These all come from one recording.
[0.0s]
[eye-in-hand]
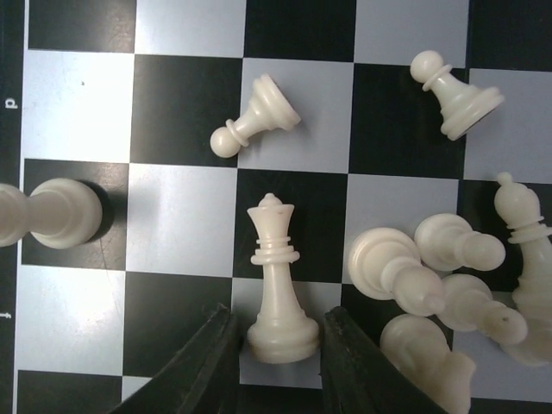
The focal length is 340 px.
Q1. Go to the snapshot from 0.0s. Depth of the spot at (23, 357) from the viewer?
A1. The distance between the lens and the spot at (23, 357) is 10.0 cm.

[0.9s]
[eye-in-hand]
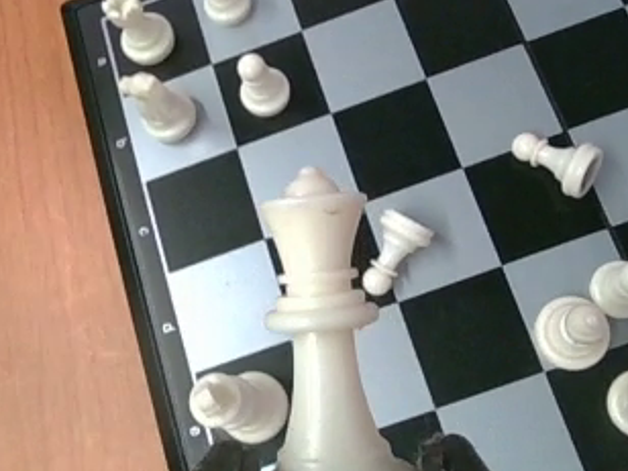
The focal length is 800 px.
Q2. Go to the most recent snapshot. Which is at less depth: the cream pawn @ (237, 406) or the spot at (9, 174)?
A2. Measured from the camera, the closer of the cream pawn @ (237, 406) and the spot at (9, 174) is the cream pawn @ (237, 406).

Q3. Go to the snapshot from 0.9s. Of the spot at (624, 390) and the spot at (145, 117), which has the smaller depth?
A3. Looking at the spot at (624, 390) and the spot at (145, 117), what sits nearer the lens is the spot at (624, 390).

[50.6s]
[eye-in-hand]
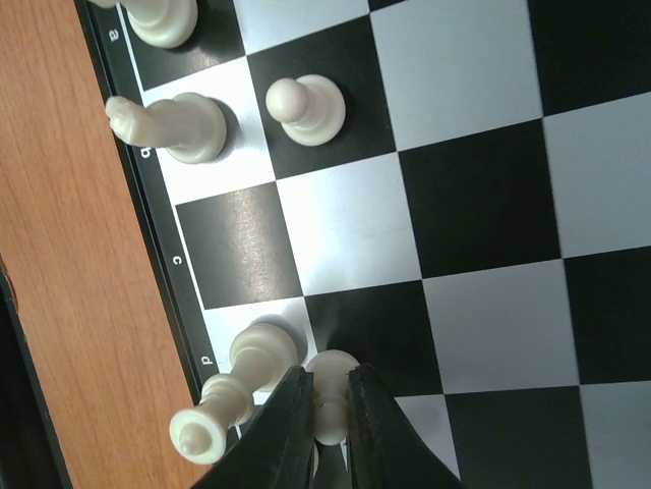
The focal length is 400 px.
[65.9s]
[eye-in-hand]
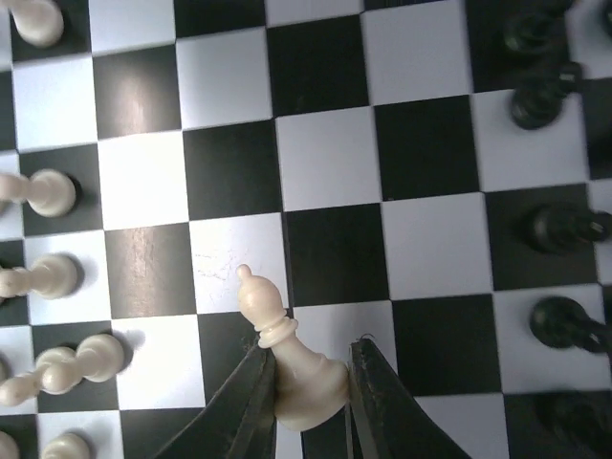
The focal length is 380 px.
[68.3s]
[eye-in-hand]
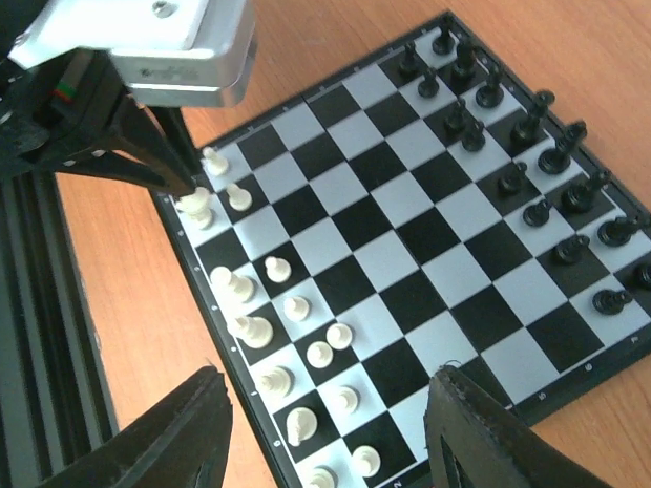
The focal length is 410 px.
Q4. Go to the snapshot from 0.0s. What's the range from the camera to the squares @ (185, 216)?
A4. The image puts the squares @ (185, 216) at a depth of 9.7 cm.

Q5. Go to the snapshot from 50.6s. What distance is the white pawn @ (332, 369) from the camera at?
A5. The range from the camera to the white pawn @ (332, 369) is 9.8 cm.

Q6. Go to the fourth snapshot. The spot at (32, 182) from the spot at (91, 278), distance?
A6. The actual distance between the spot at (32, 182) and the spot at (91, 278) is close to 3.7 cm.

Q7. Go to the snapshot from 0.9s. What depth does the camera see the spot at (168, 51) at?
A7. The spot at (168, 51) appears at a camera distance of 26.3 cm.

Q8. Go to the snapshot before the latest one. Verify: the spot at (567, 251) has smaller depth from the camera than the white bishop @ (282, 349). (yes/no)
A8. no

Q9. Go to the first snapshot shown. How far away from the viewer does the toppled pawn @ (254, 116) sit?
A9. The distance between the lens and the toppled pawn @ (254, 116) is 8.7 cm.

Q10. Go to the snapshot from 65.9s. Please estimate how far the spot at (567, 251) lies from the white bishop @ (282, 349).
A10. Between the spot at (567, 251) and the white bishop @ (282, 349), the distance is 9.0 cm.

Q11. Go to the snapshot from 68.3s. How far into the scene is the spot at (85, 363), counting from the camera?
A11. The estimated depth of the spot at (85, 363) from the camera is 30.4 cm.

